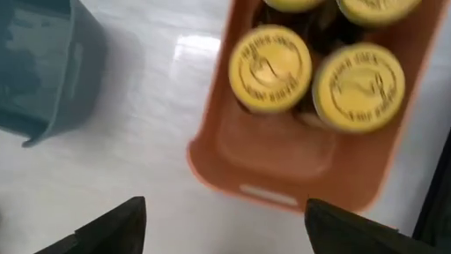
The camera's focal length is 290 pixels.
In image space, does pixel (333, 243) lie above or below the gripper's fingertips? Pixel (333, 243) appears below the gripper's fingertips in the picture.
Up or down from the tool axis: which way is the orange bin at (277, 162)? In the gripper's own frame, pointing straight at the orange bin at (277, 162) requires the gripper to move down.
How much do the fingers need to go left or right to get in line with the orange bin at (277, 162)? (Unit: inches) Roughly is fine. The lateral shift required before the jaws line up with the orange bin at (277, 162) is 3 in right.
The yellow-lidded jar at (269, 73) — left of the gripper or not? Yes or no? No.
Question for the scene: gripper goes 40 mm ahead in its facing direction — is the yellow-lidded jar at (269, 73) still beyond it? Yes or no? Yes.
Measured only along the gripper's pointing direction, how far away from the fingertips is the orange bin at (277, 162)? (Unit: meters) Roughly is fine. Depth-wise, along the approach, the orange bin at (277, 162) lies in front of the fingers by 0.17 m.
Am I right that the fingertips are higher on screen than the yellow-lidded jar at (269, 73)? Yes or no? No.
